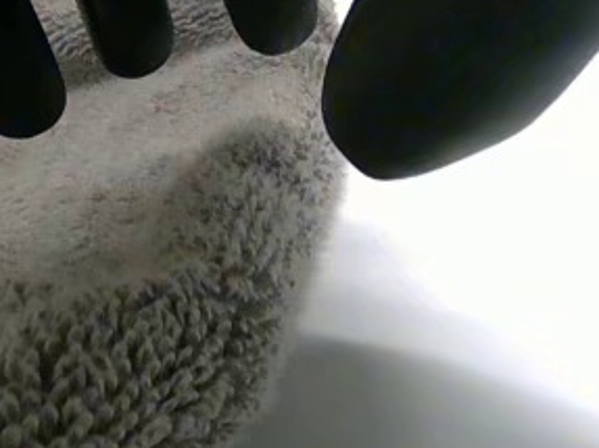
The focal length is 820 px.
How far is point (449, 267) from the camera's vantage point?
0.22 m

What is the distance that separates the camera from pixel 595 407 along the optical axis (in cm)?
18.1

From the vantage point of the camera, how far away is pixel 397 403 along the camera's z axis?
191 mm

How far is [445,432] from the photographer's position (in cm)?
18.3

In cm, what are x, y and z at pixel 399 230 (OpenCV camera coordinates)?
(2.7, 0.1, 23.8)

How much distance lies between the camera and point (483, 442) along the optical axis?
7.06 inches

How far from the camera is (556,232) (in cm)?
22.7

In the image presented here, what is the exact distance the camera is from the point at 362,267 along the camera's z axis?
0.752ft

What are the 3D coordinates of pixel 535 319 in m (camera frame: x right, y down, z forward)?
(0.054, 0.022, 0.204)

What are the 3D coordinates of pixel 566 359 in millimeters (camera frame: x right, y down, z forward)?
(57, 29, 193)

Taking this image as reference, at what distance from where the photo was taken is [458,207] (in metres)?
0.24

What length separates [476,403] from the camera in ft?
0.62
